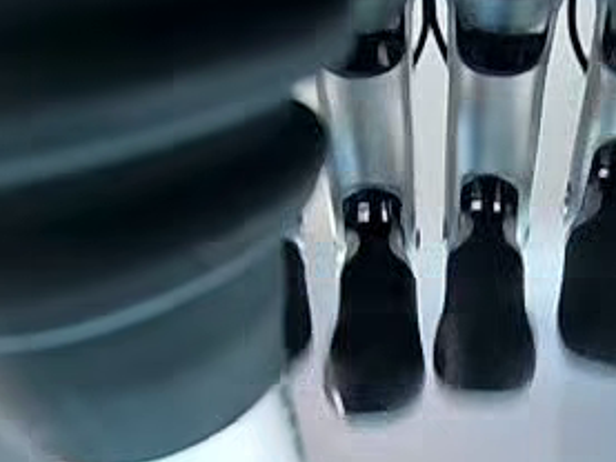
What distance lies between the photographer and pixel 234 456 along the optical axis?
0.493ft

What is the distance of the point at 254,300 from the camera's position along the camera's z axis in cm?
9.7

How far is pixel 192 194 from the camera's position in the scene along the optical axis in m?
0.08

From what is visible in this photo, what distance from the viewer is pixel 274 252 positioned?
0.09 metres

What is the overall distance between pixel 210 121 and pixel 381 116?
67 mm

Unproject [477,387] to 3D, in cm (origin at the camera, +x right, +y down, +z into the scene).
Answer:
(3.7, 3.4, 14.2)

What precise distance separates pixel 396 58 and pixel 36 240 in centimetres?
7.2

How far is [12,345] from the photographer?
89 mm

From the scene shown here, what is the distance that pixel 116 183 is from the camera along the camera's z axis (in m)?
0.07

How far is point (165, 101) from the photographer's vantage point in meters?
0.07

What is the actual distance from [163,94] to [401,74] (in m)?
0.07

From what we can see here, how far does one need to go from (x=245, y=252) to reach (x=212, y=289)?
0.01 m

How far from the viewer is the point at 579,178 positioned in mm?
131

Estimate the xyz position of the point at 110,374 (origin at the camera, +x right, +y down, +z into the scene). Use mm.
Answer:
(-27, 20, 99)

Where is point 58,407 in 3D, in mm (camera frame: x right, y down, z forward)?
(-35, 25, 101)

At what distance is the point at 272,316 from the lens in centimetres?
10.2

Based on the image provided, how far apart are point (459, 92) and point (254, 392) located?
70 mm
